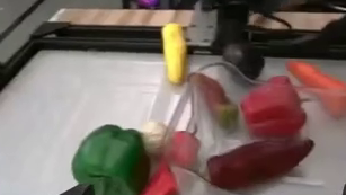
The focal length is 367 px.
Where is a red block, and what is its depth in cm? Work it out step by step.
Position in the image: (273, 111)
Endpoints: (245, 125), (299, 99)
Span in the image = sqrt((299 - 245)^2 + (125 - 99)^2) = 60 px
Physical span: about 7.2 cm
Depth = focal length * physical span / span in the image = 367 * 7.2 / 60 = 44.0 cm
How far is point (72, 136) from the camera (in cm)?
49.6
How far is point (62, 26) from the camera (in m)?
0.72
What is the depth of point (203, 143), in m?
0.47
